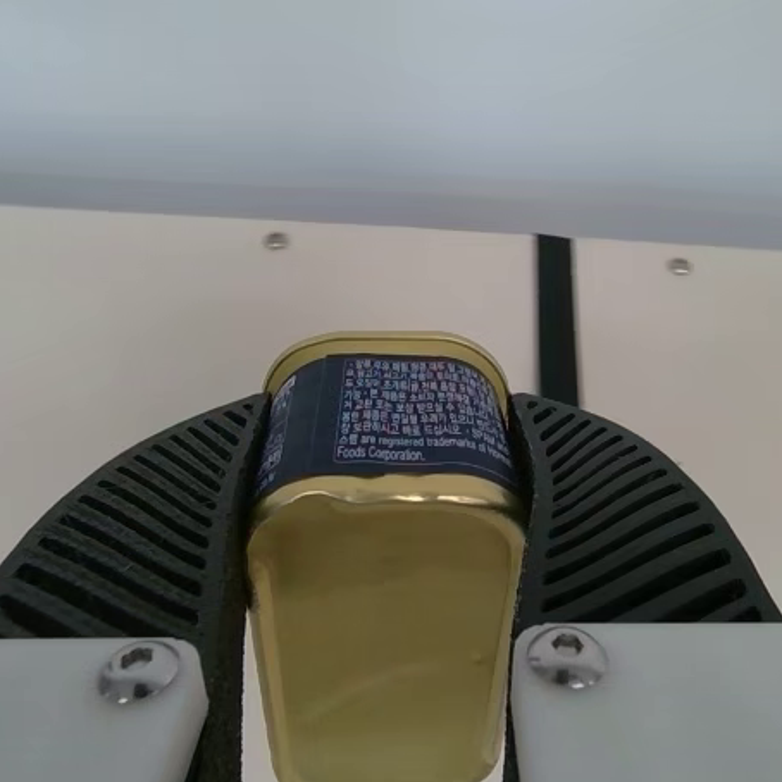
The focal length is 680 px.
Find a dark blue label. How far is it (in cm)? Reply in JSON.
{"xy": [348, 414], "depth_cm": 10.6}
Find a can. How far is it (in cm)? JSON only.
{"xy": [388, 541], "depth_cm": 9.7}
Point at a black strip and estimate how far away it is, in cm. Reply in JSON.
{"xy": [552, 250], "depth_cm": 43.2}
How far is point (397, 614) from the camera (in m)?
0.10
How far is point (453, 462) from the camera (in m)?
0.10
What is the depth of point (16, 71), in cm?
41.3
